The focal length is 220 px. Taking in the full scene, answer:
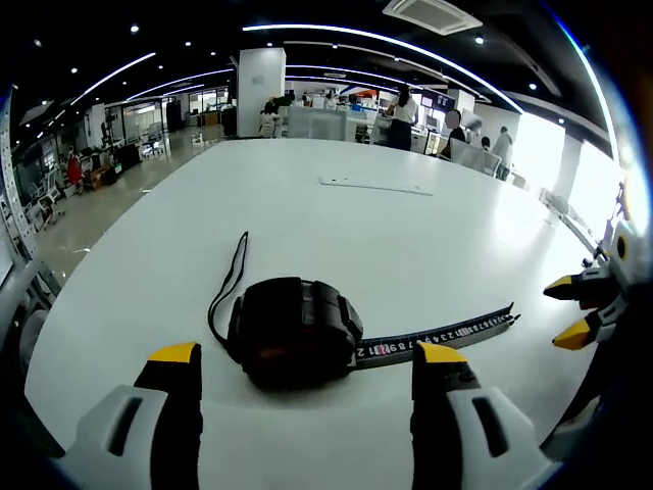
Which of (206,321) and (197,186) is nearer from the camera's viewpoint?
(206,321)

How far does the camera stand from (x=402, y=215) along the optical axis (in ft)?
1.27

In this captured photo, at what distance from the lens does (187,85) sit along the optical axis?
3.99 meters

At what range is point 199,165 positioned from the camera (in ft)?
1.89

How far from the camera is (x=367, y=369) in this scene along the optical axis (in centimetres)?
16.2

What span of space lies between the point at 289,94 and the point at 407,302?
675.5 cm

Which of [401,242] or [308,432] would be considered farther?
[401,242]

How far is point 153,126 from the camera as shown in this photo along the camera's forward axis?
362.0 centimetres

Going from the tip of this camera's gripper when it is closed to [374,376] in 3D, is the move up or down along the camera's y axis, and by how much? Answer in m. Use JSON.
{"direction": "down", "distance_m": 0.051}

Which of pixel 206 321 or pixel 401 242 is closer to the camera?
pixel 206 321

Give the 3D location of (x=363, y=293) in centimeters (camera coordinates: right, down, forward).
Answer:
(5.1, 5.0, 23.2)

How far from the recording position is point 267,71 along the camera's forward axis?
3689 millimetres

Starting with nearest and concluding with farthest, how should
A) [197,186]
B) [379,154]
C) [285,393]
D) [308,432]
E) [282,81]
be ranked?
[308,432] < [285,393] < [197,186] < [379,154] < [282,81]

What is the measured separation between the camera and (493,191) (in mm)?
711

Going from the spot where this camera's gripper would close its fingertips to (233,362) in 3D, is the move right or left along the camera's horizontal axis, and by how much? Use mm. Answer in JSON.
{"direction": "left", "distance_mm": 76}

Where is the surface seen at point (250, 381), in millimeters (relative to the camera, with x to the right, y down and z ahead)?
(-55, 109, 146)

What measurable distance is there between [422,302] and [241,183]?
0.43 m

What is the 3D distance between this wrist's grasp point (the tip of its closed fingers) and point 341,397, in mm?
68

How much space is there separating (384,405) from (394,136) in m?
3.02

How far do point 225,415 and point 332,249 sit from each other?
0.764 feet

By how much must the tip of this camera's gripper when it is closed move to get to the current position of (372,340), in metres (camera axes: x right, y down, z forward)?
(0.047, 0.025, 0.064)

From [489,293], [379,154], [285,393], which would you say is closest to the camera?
[285,393]

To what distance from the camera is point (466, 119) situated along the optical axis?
2.78 metres

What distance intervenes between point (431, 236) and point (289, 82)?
6.88 metres

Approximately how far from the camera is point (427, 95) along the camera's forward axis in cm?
245.7

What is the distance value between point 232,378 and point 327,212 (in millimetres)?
293

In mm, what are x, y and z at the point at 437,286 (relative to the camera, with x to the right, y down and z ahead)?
(155, 49, 245)
